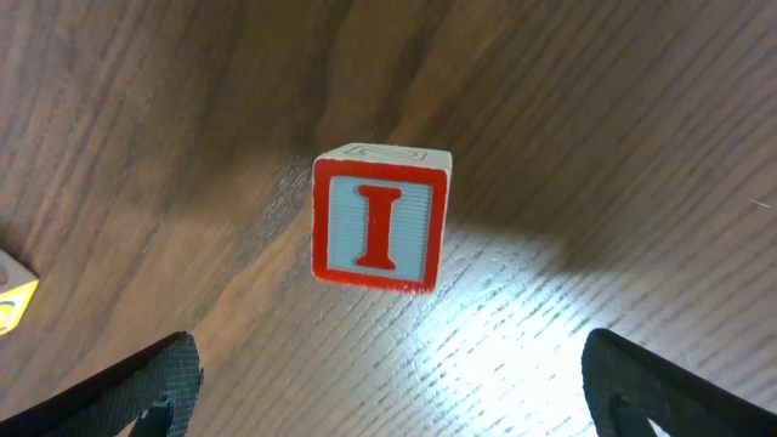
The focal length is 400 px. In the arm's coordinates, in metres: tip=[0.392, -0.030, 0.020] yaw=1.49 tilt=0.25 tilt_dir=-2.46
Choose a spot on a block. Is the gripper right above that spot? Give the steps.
Block: pixel (381, 183)
Where the gripper would land: (402, 303)
Gap right in the image ≈ -0.001 m
Gap up in the image ≈ 0.043 m
Image right, in the arm's axes = (cos(yaw), sin(yaw)) = (cos(1.49), sin(1.49)) = (0.081, 0.997)
Image up, in the arm's axes = (-sin(yaw), cos(yaw)) = (-0.997, 0.081)
Move = gap right × image right + gap up × image up = -0.001 × (0.081, 0.997) + 0.043 × (-0.997, 0.081) = (-0.043, 0.002) m
Goal = tip + move = (0.392, -0.030) + (-0.043, 0.002) = (0.349, -0.028) m
Distance to move = √((-0.043)² + 0.002²) = 0.043 m
Lined up (within 0.02 m)? 0.043 ≥ 0.02, so no
